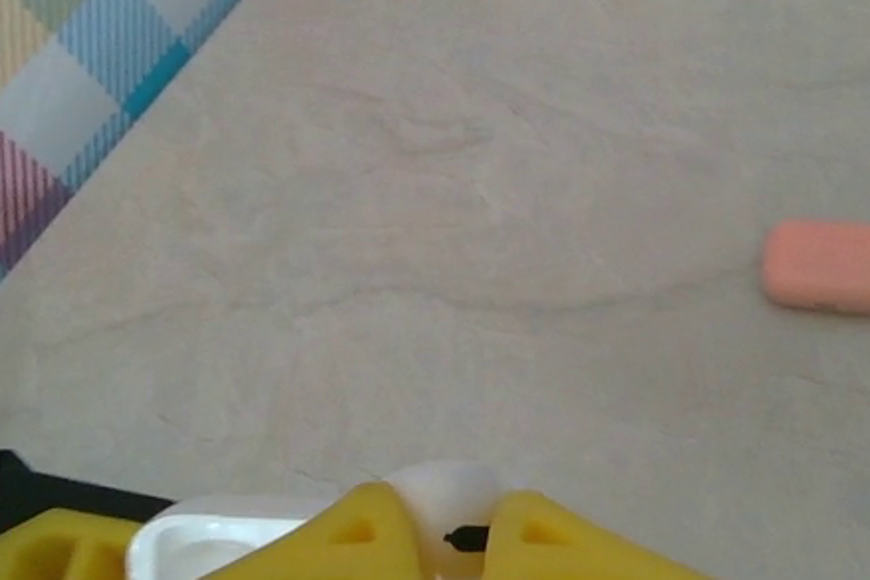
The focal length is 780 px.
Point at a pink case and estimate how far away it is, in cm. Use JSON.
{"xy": [831, 269], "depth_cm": 36.1}
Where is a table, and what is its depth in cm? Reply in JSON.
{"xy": [608, 64], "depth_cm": 50.9}
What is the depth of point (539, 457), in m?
0.38
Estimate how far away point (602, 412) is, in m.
0.38
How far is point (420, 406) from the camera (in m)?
0.42
